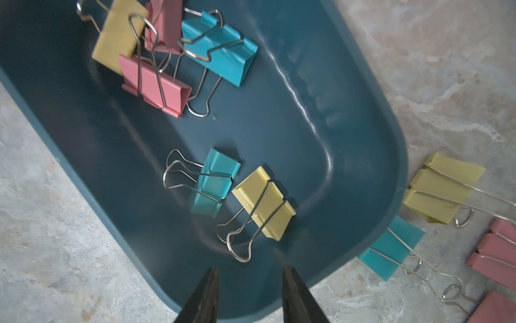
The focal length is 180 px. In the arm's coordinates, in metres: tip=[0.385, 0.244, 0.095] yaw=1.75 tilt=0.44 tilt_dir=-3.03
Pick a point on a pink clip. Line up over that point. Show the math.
Pink clip: at (176, 90)
Going straight down, the gripper lands at: (249, 227)
Offset right in the image ≈ -0.057 m
Offset up in the image ≈ 0.108 m
Image right, in the arm's axes = (cos(yaw), sin(yaw)) = (cos(1.75), sin(1.75)) = (-0.178, 0.984)
Image up, in the arm's axes = (-sin(yaw), cos(yaw)) = (-0.984, -0.178)
Move = offset right × image right + offset up × image up = -0.057 × (-0.178, 0.984) + 0.108 × (-0.984, -0.178) = (-0.096, -0.075) m
Goal = tip + move = (0.385, 0.244) + (-0.096, -0.075) = (0.289, 0.169) m
Length of the move = √((-0.096)² + (-0.075)²) = 0.122 m
Lined up to begin with (within 0.02 m)? 0.122 ≥ 0.02, so no
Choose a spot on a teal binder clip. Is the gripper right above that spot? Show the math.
Teal binder clip: at (387, 245)
Going straight down, the gripper lands at: (249, 227)
Offset right in the image ≈ 0.124 m
Offset up in the image ≈ -0.011 m
Image right, in the arm's axes = (cos(yaw), sin(yaw)) = (cos(1.75), sin(1.75)) = (-0.178, 0.984)
Image up, in the arm's axes = (-sin(yaw), cos(yaw)) = (-0.984, -0.178)
Move = offset right × image right + offset up × image up = 0.124 × (-0.178, 0.984) + (-0.011) × (-0.984, -0.178) = (-0.011, 0.124) m
Goal = tip + move = (0.385, 0.244) + (-0.011, 0.124) = (0.374, 0.368) m
Length of the move = √((-0.011)² + 0.124²) = 0.124 m
Lined up (within 0.02 m)? 0.124 ≥ 0.02, so no
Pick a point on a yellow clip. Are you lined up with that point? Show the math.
Yellow clip: at (436, 210)
Going straight down, the gripper lands at: (249, 227)
Offset right in the image ≈ 0.156 m
Offset up in the image ≈ 0.020 m
Image right, in the arm's axes = (cos(yaw), sin(yaw)) = (cos(1.75), sin(1.75)) = (-0.178, 0.984)
Image up, in the arm's axes = (-sin(yaw), cos(yaw)) = (-0.984, -0.178)
Move = offset right × image right + offset up × image up = 0.156 × (-0.178, 0.984) + 0.020 × (-0.984, -0.178) = (-0.047, 0.150) m
Goal = tip + move = (0.385, 0.244) + (-0.047, 0.150) = (0.338, 0.394) m
Length of the move = √((-0.047)² + 0.150²) = 0.157 m
Lined up (within 0.02 m)? 0.157 ≥ 0.02, so no
